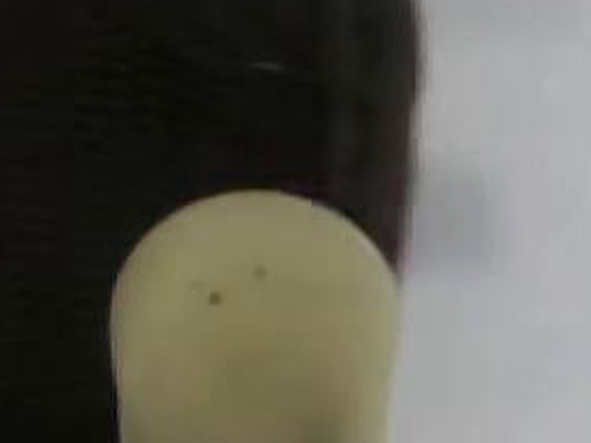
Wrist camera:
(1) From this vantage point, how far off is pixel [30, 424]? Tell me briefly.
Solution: 315 mm or so.
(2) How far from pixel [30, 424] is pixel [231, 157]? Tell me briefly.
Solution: roughly 98 mm
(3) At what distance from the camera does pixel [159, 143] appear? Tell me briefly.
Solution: 317 mm from the camera.
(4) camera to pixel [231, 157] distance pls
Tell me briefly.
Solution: The depth is 311 mm.
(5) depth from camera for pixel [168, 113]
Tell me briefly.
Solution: Close to 317 mm.
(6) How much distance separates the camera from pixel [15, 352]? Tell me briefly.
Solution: Depth: 320 mm.
